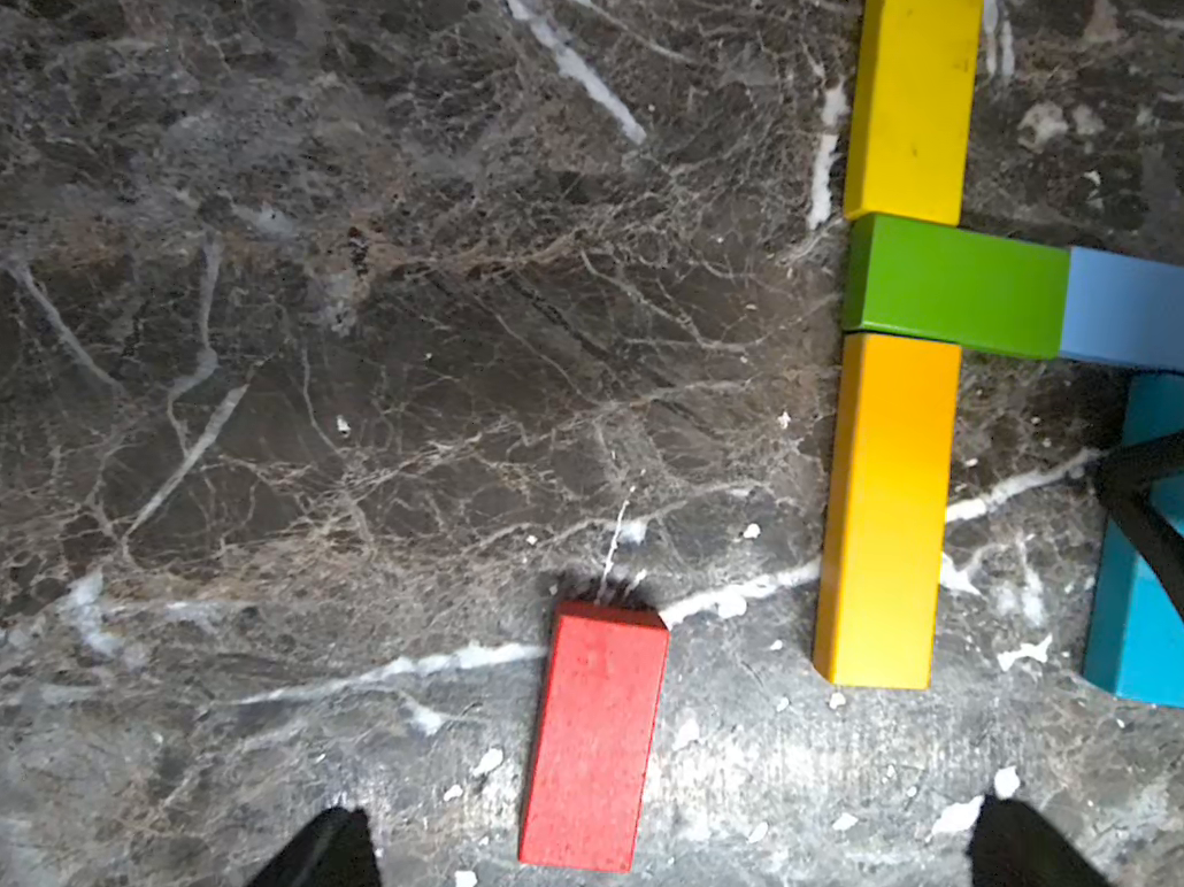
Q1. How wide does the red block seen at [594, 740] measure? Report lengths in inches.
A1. approximately 1.2 inches

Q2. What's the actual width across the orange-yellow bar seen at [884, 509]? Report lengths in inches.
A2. approximately 1.3 inches

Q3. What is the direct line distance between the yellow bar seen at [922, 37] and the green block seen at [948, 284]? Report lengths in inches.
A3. approximately 2.5 inches

